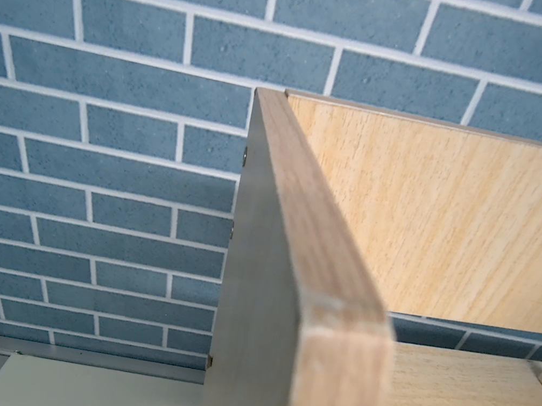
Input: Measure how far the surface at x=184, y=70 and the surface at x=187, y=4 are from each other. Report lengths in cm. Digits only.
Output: 5
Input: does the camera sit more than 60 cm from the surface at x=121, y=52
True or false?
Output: false
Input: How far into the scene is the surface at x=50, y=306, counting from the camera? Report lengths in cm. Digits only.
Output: 44
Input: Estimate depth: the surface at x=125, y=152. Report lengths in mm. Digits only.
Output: 358
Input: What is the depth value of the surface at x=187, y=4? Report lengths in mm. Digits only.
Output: 309
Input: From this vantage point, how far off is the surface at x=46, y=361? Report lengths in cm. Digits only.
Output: 43
